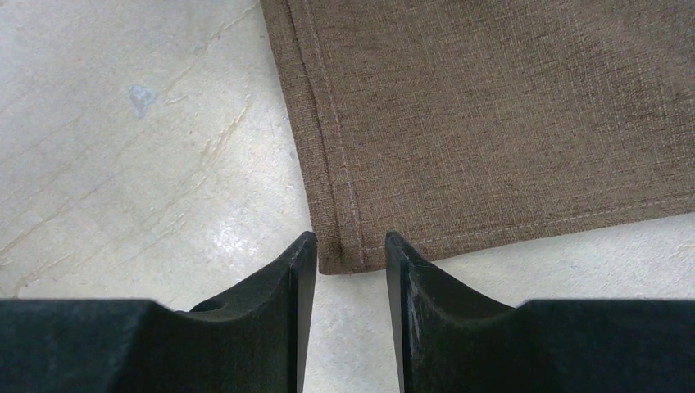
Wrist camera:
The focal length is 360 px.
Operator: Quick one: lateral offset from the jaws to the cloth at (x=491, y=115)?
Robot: Right 68 mm
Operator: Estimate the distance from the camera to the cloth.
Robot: About 172 mm
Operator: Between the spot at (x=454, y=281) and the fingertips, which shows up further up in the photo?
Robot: The fingertips
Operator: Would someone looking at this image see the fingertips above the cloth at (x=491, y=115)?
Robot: No
